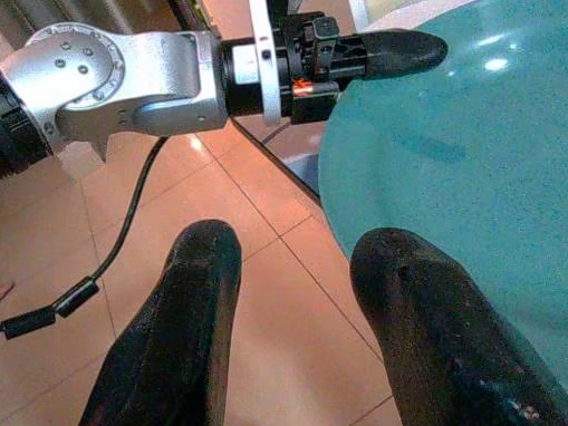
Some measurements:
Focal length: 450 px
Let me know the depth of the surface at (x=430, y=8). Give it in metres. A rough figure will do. 0.41 metres.
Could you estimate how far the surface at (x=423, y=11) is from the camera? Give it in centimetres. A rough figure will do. 41 centimetres.
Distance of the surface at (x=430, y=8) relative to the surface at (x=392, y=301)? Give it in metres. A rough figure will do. 0.40 metres.
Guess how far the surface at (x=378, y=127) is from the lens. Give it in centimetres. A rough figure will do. 26 centimetres.
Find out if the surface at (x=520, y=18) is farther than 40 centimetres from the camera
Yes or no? No.
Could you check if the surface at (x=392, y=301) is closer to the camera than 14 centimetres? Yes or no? Yes.
